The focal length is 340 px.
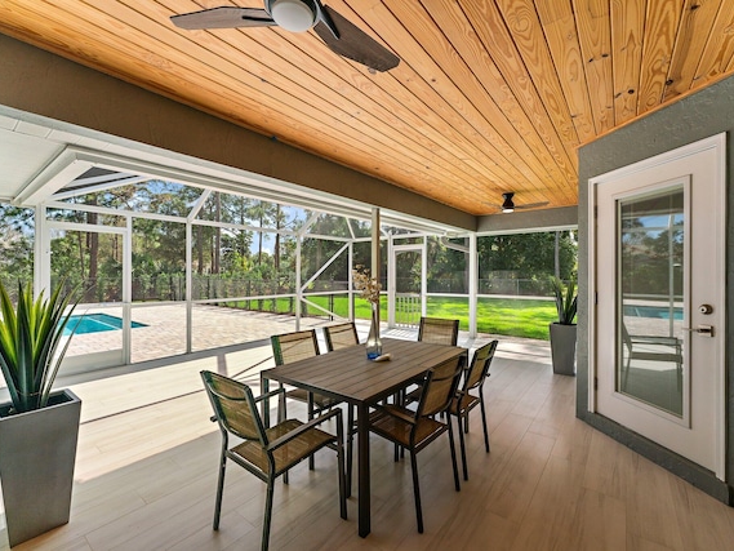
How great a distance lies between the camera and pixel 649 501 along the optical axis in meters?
2.05

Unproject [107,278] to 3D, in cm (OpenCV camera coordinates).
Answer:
(-356, 4, 475)

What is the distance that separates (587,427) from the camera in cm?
302

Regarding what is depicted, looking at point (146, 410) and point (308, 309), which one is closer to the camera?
point (146, 410)

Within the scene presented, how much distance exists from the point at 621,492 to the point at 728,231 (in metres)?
1.70

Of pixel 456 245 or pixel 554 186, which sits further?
pixel 456 245

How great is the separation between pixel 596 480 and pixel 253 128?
347 cm

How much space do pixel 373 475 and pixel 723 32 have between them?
307cm

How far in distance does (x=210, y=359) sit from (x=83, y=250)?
222 cm

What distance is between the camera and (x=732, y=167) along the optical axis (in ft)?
6.60

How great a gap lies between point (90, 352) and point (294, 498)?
13.5ft

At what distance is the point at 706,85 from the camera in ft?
6.94

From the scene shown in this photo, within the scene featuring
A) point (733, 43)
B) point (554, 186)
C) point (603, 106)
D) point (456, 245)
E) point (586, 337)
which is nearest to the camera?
point (733, 43)

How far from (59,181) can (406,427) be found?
13.1ft

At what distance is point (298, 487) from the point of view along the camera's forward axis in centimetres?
219

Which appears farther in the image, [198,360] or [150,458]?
[198,360]

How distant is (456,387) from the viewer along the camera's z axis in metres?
2.21

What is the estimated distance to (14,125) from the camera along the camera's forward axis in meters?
1.98

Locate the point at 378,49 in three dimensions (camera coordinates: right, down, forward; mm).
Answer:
(46, -890, 1359)

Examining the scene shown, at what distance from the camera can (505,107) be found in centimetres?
232

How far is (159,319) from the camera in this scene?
5.25m

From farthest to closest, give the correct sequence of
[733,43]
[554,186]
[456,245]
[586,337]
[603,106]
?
[456,245]
[554,186]
[586,337]
[603,106]
[733,43]

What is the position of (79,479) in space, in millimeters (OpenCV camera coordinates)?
(-1878, 1331, 2254)
